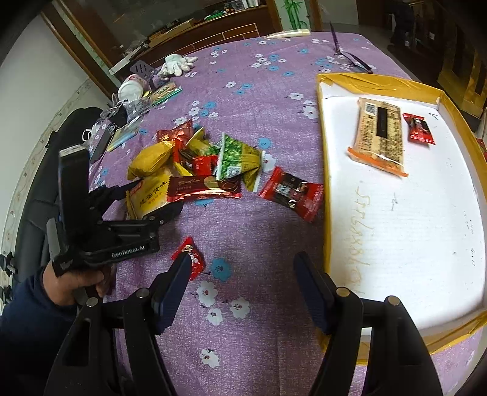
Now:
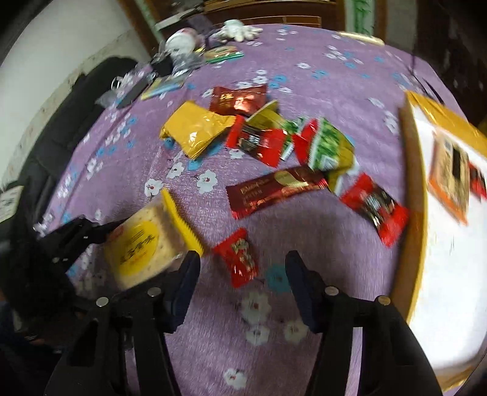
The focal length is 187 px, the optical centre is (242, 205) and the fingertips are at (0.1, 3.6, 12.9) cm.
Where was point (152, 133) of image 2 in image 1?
[121, 179]
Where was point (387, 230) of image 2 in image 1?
[304, 208]
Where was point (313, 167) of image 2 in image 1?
[220, 178]
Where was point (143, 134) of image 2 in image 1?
[114, 181]
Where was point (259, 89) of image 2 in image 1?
[187, 124]
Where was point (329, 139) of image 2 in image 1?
[231, 151]
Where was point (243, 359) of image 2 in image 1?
[211, 339]
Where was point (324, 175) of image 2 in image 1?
[241, 179]
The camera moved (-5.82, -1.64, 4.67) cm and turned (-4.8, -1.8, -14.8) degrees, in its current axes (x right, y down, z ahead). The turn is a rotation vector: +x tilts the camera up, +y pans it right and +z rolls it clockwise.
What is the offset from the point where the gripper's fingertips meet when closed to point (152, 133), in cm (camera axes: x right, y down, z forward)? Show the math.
In image 1: (121, 179)
Lens distortion: too large to triangulate
Estimated depth: about 25.2 cm
Right of the camera: about -14.2 cm
Down from the camera: about -11.1 cm
From the fingertips = (right, down, depth) - fingertips = (-14.2, -11.1, 25.2) - (0.1, 3.6, 12.9) = (-14.3, -14.7, 12.3) cm
Is that point where the fingertips would close? no
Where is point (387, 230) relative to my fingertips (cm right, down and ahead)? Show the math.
In image 1: (304, 208)
Lens distortion: too large to triangulate
Estimated depth: about 12.0 cm
Right of the camera: about 12.0 cm
Down from the camera: about 2.1 cm
From the fingertips = (right, down, depth) - fingertips = (12.0, 2.1, 12.0) - (0.1, 3.6, 12.9) = (11.9, -1.5, -0.9) cm
Is that point where the fingertips would close? no
